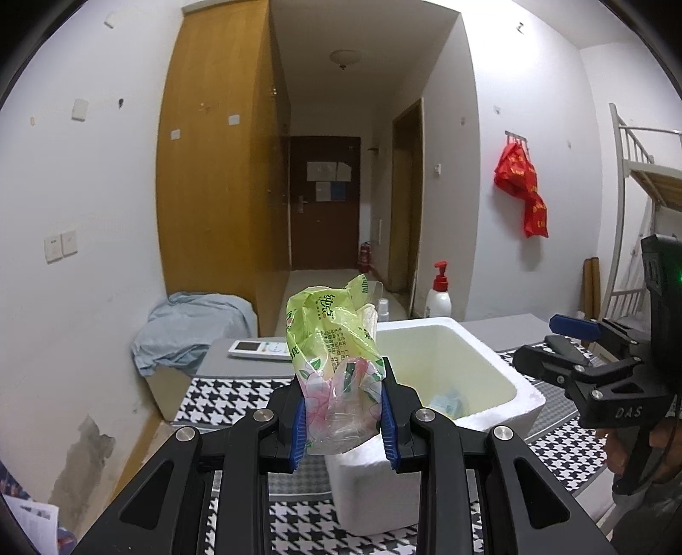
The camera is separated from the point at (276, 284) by 238.4 cm.
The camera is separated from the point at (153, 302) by 120.2 cm.
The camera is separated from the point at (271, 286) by 207.7 cm.
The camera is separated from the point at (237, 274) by 139.2 cm.
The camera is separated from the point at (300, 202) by 367.2 cm.
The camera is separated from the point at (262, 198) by 163.3 cm.
